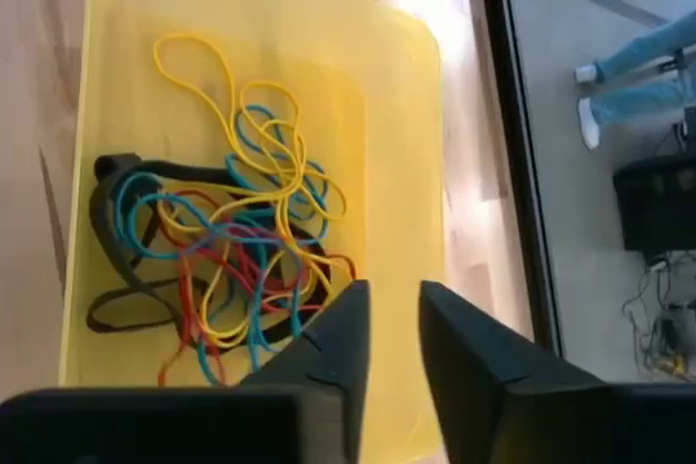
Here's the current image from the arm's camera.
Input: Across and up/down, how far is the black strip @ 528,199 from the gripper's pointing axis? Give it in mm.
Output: right by 147 mm, down by 57 mm
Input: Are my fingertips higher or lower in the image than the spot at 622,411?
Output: higher
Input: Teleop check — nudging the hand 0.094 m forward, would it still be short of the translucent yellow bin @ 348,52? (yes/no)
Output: yes
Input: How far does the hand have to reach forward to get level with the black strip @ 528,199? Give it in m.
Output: approx. 0.287 m
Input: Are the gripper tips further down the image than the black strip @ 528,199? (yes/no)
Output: yes
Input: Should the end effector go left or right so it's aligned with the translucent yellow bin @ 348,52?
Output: left
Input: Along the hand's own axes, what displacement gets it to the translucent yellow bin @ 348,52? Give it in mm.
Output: left by 21 mm, up by 69 mm, forward by 234 mm
